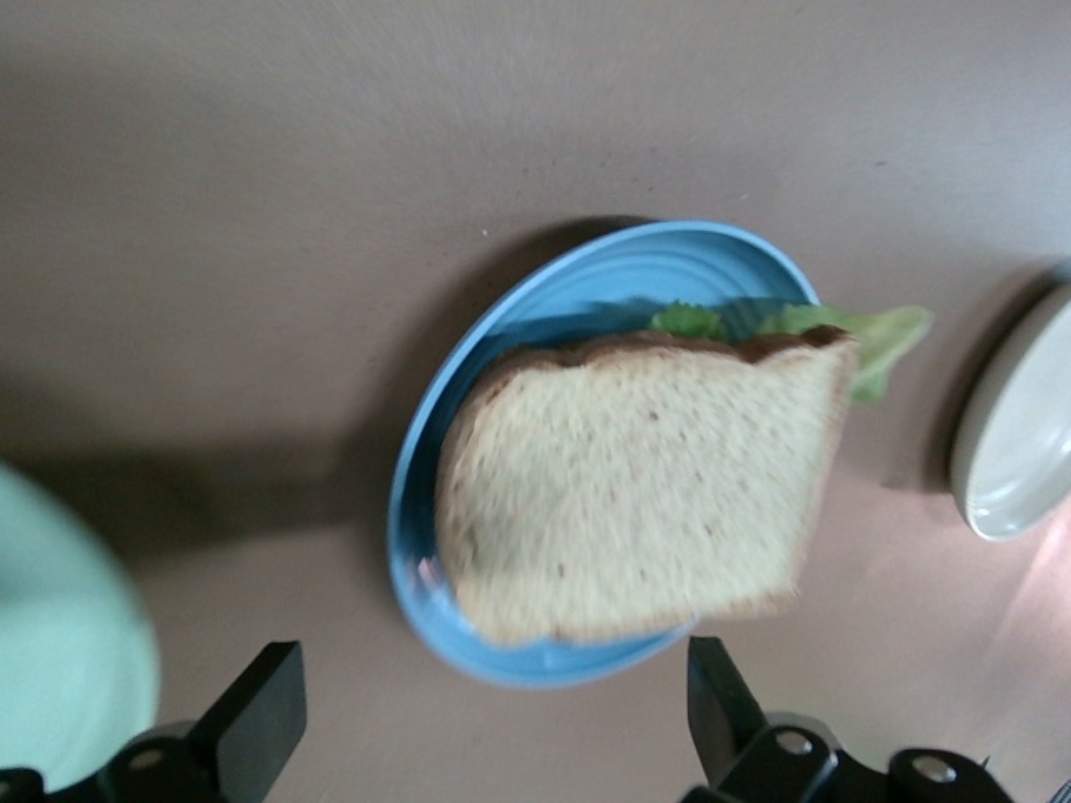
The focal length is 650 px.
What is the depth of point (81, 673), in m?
0.191
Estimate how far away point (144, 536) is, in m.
0.195
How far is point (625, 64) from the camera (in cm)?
20.8
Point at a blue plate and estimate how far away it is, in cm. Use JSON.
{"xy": [611, 283], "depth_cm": 22.9}
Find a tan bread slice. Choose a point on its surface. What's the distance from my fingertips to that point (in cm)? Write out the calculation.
Where the fingertips would meet: pixel (500, 653), depth ≈ 16.4 cm
Tan bread slice: pixel (630, 489), depth ≈ 21.5 cm
Ahead = object depth - fingertip depth = 21.5 - 16.4 = 5.1 cm
Right of the fingertips ≈ 4.0 cm
Down from the fingertips ≈ -3.6 cm
Straight-line distance = sqrt(ahead^2 + right^2 + down^2) = sqrt(5.1^2 + 4.0^2 + (-3.6)^2) = 7.4 cm
